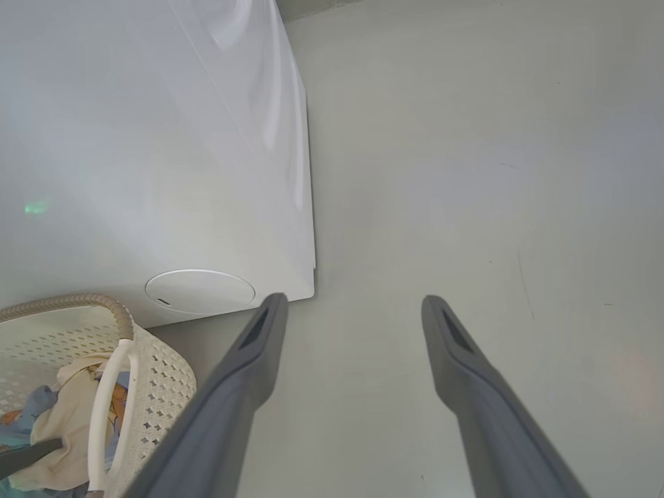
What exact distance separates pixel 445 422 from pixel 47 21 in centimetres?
36.8

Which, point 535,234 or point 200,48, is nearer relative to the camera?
point 200,48

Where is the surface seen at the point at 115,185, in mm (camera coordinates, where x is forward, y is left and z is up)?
(215, 134, 40)

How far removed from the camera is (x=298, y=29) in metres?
0.770

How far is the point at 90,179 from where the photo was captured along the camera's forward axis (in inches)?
8.26

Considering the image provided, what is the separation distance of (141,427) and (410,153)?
434mm

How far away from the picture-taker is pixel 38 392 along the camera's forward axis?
351 mm

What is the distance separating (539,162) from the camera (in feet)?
1.375

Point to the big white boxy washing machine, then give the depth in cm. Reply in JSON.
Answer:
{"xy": [109, 137], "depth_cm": 18.6}

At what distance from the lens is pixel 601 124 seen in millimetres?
425

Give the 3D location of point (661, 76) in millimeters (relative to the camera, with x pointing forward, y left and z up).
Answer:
(442, -460, 242)

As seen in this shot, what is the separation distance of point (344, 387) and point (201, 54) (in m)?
0.301

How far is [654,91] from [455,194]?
31.7 cm

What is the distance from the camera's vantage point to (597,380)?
11.26 inches

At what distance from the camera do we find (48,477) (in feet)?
0.925

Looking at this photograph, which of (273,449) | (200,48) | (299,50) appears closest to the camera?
(200,48)

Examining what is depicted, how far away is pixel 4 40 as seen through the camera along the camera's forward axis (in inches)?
5.54

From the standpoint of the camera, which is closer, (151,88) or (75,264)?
(151,88)
